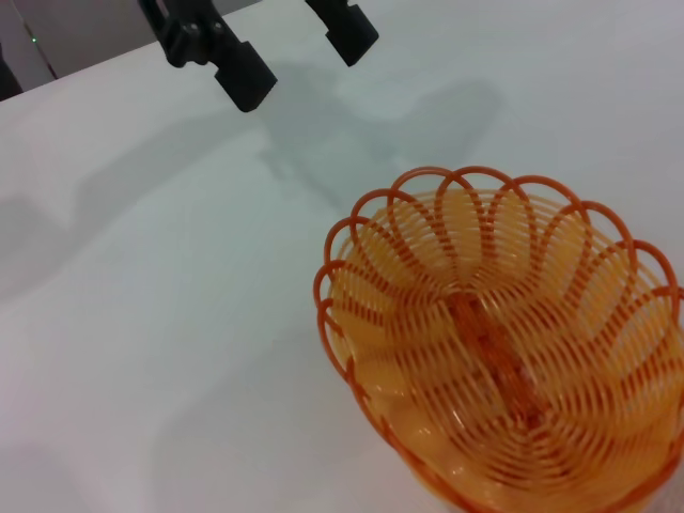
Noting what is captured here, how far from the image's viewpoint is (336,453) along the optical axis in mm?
289

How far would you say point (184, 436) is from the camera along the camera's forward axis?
1.018 feet

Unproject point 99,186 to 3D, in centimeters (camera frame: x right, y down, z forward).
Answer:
(-18.4, -5.3, 48.1)

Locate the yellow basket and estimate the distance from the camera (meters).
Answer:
(501, 342), 0.284 meters

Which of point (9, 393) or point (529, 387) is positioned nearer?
point (529, 387)

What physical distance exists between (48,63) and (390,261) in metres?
1.891

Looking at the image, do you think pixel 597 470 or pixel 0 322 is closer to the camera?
pixel 597 470

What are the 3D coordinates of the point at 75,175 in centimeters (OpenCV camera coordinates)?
(-20.9, -6.3, 49.7)

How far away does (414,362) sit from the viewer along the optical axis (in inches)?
11.19

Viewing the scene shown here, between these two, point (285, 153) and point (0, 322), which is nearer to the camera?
point (0, 322)

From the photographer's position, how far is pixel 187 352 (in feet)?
1.144

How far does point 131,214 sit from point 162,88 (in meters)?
0.176

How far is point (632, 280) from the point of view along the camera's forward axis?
0.268 meters

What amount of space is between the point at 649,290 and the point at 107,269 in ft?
1.020

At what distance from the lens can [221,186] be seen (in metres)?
0.454

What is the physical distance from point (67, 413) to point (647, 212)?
327 millimetres

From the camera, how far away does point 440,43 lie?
544mm

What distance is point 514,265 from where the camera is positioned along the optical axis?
31.1 centimetres
